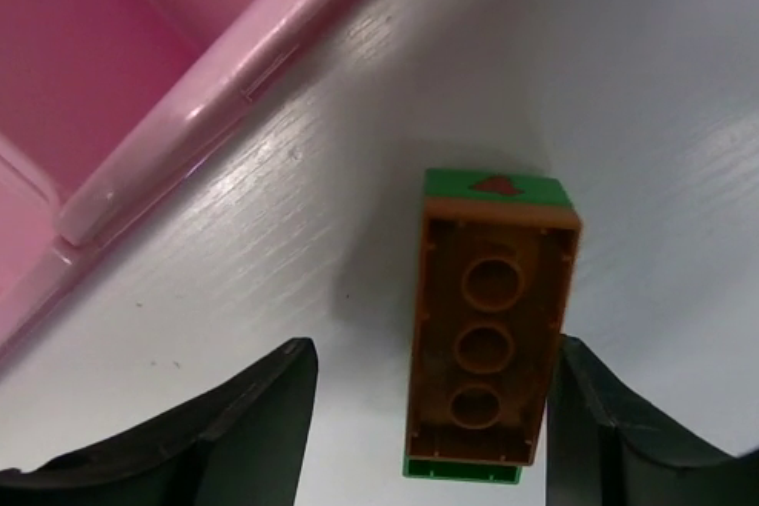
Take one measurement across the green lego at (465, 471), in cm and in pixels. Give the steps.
Physical span ≈ 2.9 cm
Edge pixels: (405, 466), (519, 477)
Apparent span = √((519 − 405)² + (477 − 466)²) = 115 px
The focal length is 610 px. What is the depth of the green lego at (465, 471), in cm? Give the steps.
Depth = focal length × physical span / apparent span = 610 × 2.9 / 115 = 15.4 cm
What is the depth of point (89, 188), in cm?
7.1
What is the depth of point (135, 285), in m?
0.161
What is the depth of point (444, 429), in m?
0.145
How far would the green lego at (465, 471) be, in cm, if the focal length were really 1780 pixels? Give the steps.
Depth = focal length × physical span / apparent span = 1780 × 2.9 / 115 = 44.9 cm
